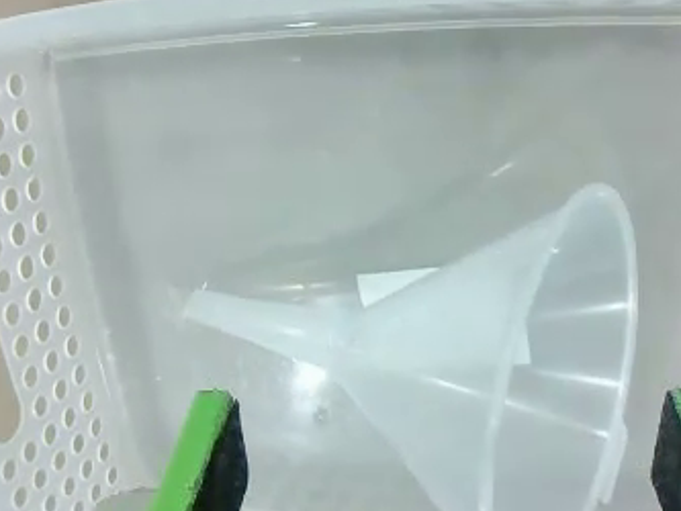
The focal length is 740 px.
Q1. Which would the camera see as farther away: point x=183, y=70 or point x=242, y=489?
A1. That would be point x=183, y=70.

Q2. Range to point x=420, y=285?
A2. Around 22.9 cm.

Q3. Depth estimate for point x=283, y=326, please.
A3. 25.1 cm, roughly.

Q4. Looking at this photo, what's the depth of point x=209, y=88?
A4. It's 22.8 cm away.

